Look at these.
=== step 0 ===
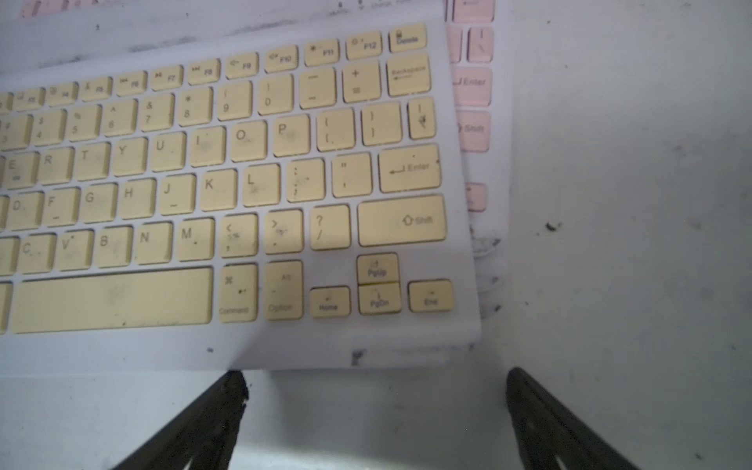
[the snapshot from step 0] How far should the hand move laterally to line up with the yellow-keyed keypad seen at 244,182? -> 5 centimetres to the left.
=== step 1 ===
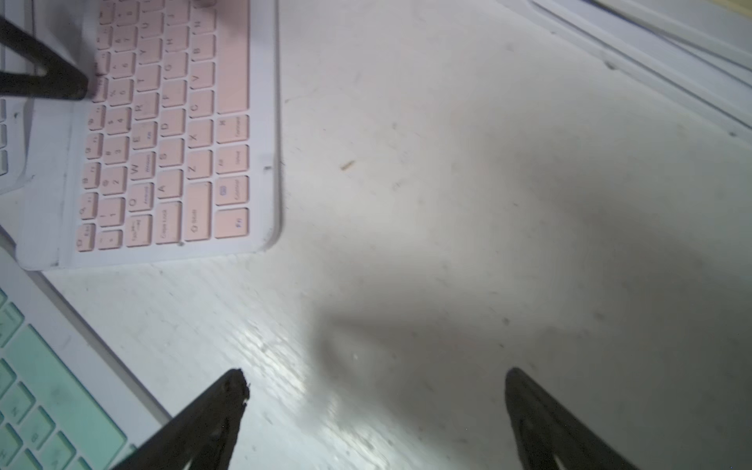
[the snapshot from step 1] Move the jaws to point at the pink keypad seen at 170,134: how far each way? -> 12 centimetres to the left / 7 centimetres up.
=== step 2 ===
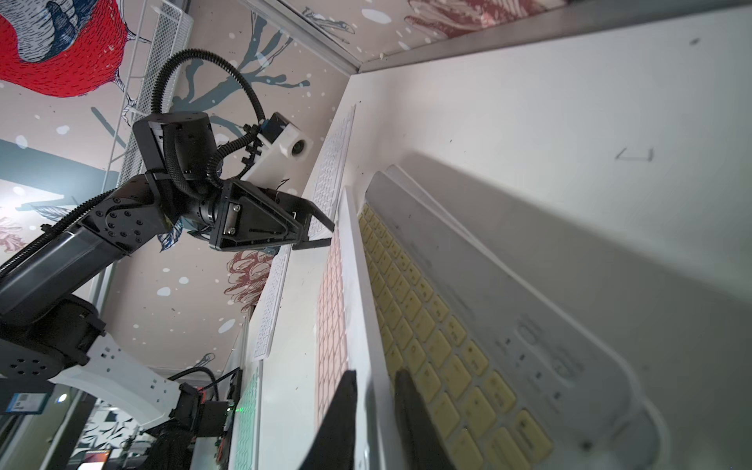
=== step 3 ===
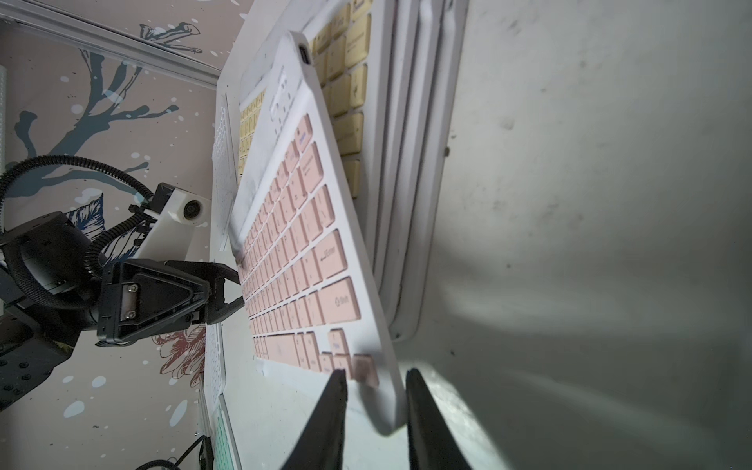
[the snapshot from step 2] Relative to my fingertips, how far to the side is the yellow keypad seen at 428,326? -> 3 centimetres to the right.
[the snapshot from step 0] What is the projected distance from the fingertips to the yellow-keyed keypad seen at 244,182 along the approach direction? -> 4 centimetres.
